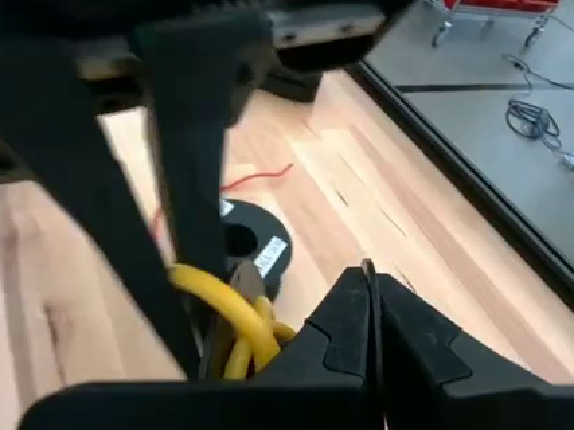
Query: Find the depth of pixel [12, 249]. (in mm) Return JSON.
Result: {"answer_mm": 261}
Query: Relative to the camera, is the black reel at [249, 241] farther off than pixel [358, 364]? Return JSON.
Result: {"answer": true}
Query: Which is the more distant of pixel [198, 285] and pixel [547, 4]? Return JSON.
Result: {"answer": "pixel [547, 4]"}
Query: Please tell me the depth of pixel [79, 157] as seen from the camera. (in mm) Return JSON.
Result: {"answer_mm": 93}
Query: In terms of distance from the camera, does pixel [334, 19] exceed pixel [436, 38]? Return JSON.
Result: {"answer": false}
